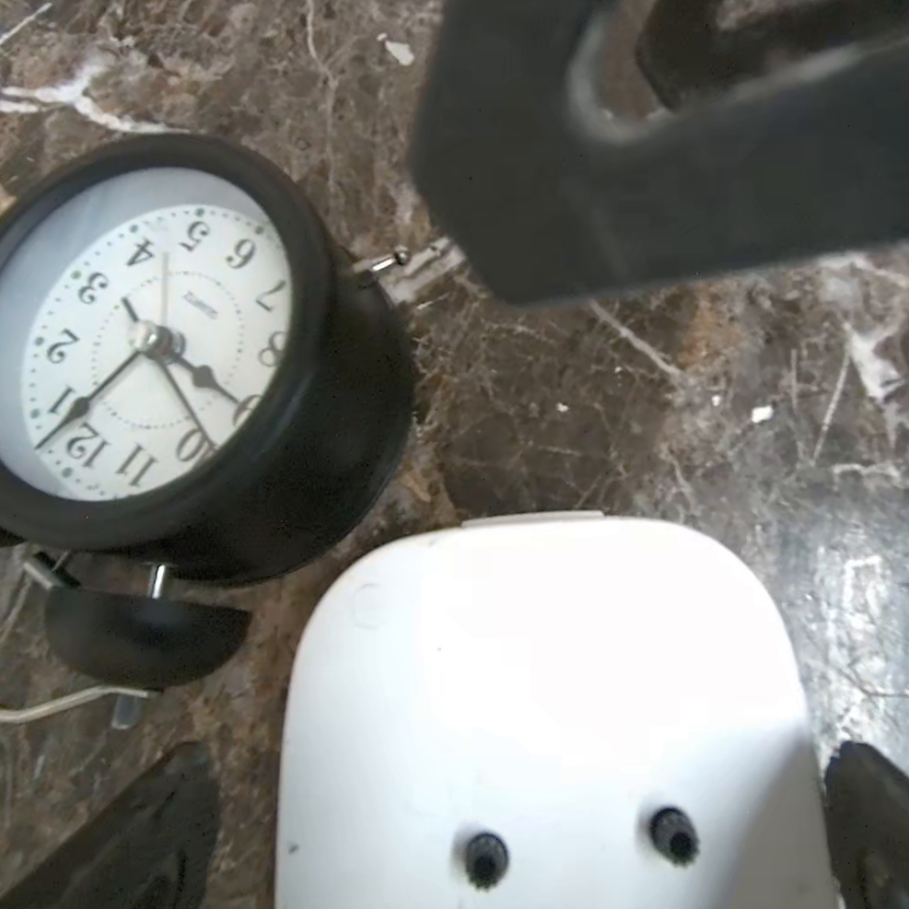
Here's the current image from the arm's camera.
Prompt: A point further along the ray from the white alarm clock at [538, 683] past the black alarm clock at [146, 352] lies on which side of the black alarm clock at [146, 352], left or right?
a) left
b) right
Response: a

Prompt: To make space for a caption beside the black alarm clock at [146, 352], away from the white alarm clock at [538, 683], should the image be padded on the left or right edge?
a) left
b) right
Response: a

